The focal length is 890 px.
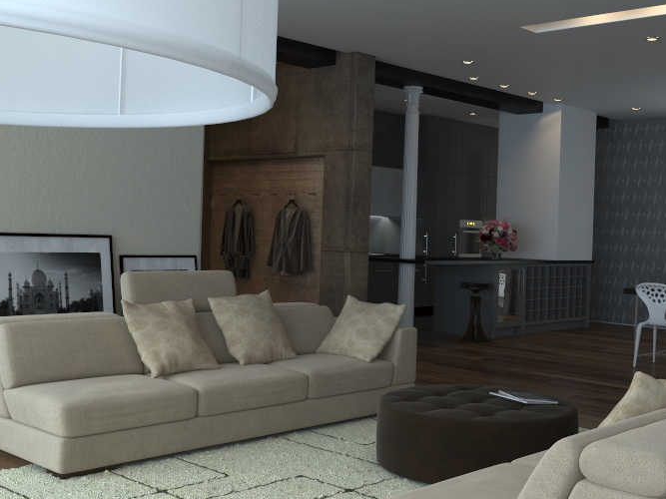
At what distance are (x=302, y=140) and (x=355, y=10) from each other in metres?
2.36

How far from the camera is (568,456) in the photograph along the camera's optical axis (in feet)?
7.71

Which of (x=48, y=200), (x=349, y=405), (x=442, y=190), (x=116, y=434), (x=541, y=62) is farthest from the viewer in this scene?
(x=442, y=190)

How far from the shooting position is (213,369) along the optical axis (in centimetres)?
526

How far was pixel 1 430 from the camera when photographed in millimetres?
4689

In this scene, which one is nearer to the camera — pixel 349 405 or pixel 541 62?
pixel 349 405

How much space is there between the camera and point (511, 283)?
424 inches

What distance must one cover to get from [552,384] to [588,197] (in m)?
5.23

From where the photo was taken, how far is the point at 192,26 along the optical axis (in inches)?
27.4

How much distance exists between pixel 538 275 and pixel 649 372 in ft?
10.6

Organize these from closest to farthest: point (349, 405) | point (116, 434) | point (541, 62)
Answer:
point (116, 434)
point (349, 405)
point (541, 62)

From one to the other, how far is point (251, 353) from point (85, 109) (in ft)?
14.3

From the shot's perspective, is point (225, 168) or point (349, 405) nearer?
point (349, 405)

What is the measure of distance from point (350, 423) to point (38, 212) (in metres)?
2.73

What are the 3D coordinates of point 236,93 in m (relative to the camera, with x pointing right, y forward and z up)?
(-0.12, 1.07, 0.19)

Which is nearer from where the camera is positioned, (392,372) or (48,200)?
(392,372)

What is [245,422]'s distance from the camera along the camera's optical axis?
5.01 m

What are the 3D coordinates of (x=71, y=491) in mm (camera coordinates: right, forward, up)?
(-1164, 4098, -1080)

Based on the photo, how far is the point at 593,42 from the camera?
7.73m

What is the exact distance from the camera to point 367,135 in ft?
28.9

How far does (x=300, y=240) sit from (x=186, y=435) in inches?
183

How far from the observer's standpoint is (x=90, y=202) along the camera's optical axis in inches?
265

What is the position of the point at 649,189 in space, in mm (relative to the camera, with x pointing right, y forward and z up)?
(4533, 12379, 863)
